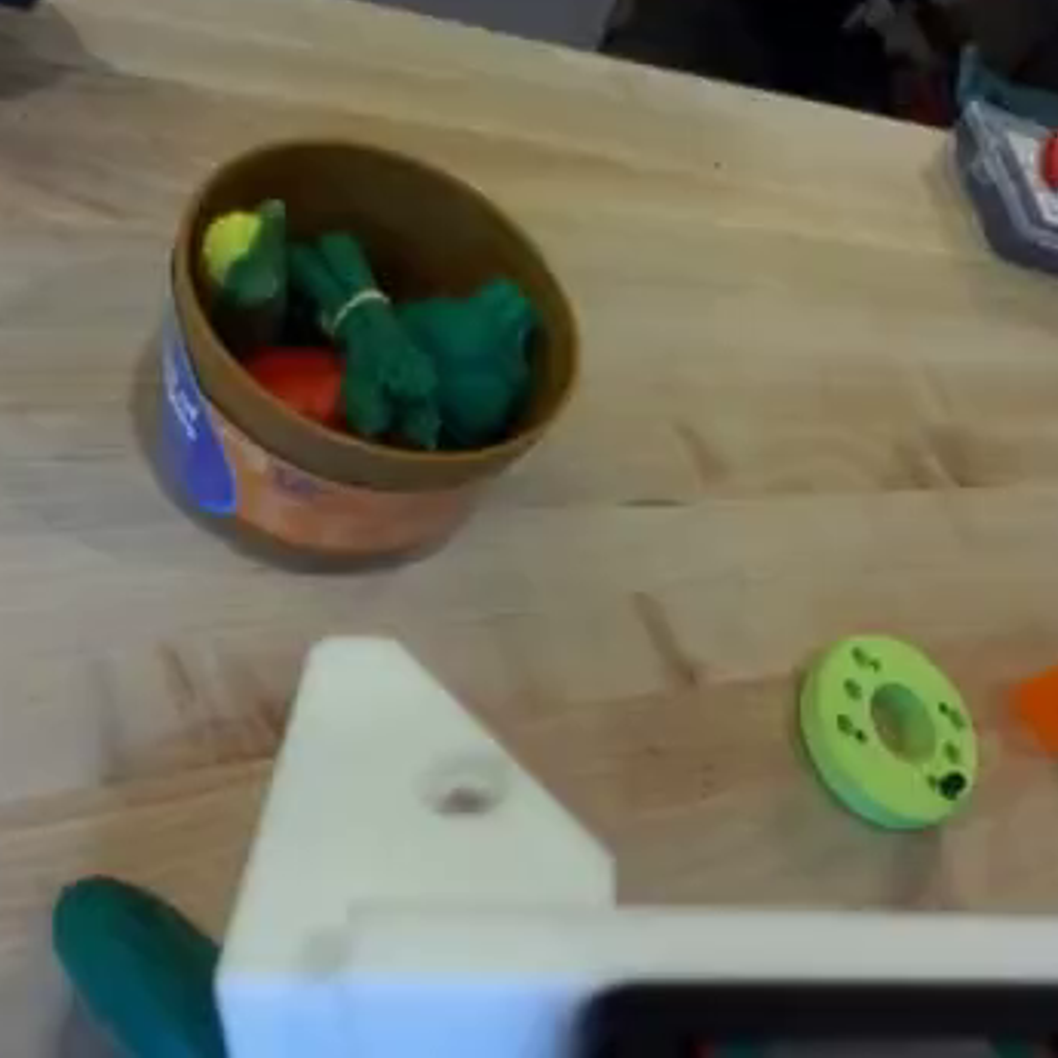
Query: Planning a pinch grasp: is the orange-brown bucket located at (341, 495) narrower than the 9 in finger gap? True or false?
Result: True
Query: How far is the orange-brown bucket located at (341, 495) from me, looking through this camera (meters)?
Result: 0.359 m or so.
